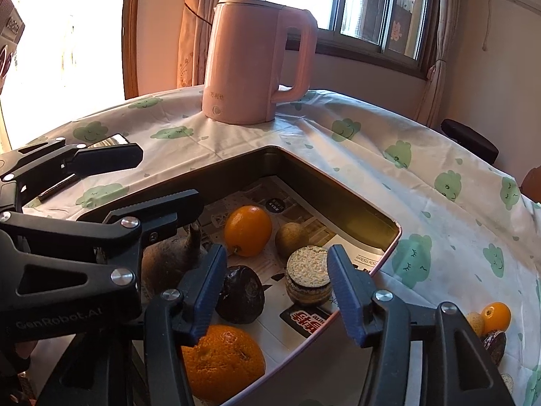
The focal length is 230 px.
Q: If the ratio of the length of the pink jug to the length of the orange at <248, 229> were reported as less than 1, would that be an error?
A: yes
Q: If an editor dragged the two together until they overlapped, respecting occlusion by depth, which of the pink jug or the orange at <248, 229> would get covered?
A: the pink jug
Q: Suppose a lens blur is added that grows stronger with distance from the camera. Which of the orange at <248, 229> or the pink jug would be less blurred?
A: the orange
Q: If a camera's view just spans the orange at <248, 229>, would the pink jug at that same distance fit inside it too?
A: no
